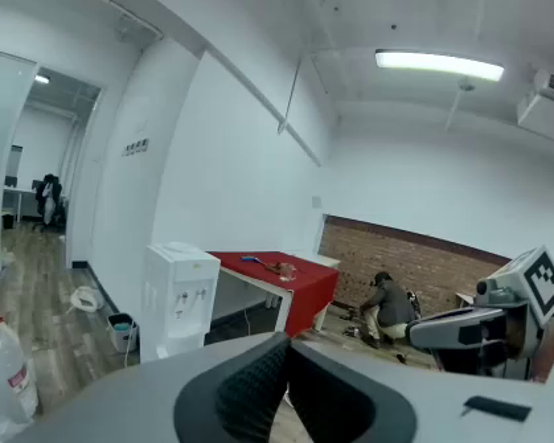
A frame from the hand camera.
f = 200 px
I need to know if the spot at pixel x=328, y=175 is closer than 2 m to the camera. Reply YES or NO.
NO

What distance is the brick wall seen at x=444, y=259 from the camera at?
2.26 m

Which has more distance from the camera: the spot at pixel x=265, y=292 or the spot at pixel x=320, y=128?
the spot at pixel x=320, y=128

What is the true 3D distance from the spot at pixel x=154, y=267 to the brick wall seen at x=444, y=259?
3.29 m

Could you figure out which of the spot at pixel x=439, y=300 and the spot at pixel x=171, y=287 is farther away?
the spot at pixel x=439, y=300

The spot at pixel x=320, y=128 is how far from the spot at pixel x=265, y=292?
2.40 m

